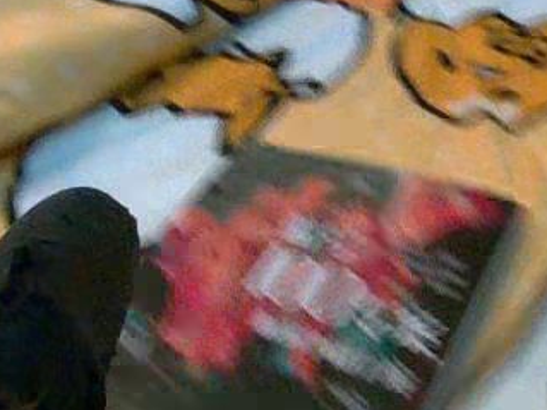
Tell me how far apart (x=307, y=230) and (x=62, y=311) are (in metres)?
0.22

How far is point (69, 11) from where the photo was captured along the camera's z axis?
381mm

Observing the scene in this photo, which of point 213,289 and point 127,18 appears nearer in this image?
point 213,289

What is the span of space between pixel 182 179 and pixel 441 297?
146 mm

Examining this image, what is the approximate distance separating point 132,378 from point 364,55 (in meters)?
0.23

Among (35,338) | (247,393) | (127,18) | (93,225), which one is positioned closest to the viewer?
(35,338)

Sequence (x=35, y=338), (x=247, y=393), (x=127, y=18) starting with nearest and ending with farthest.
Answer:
(x=35, y=338), (x=247, y=393), (x=127, y=18)

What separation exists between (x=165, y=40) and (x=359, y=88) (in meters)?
0.11

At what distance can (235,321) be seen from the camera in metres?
0.27

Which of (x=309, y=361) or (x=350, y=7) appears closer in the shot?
(x=309, y=361)

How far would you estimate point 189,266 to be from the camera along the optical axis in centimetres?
29.2

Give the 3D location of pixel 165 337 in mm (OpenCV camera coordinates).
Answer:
(-40, 50, 269)

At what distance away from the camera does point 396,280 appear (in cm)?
26.0

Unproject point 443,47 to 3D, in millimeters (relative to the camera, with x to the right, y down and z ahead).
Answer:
(99, -91, 395)

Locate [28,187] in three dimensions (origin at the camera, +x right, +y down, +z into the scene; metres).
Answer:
(-0.121, -0.009, 0.352)

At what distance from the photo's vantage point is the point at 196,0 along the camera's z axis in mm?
406

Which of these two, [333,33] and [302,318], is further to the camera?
[333,33]

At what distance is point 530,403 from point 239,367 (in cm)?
9.9

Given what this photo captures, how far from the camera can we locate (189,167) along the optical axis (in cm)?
34.8

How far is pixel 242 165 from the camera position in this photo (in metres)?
0.33

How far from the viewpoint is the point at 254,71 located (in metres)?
0.40

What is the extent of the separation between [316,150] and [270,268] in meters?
0.08

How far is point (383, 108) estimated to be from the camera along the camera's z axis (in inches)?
14.10
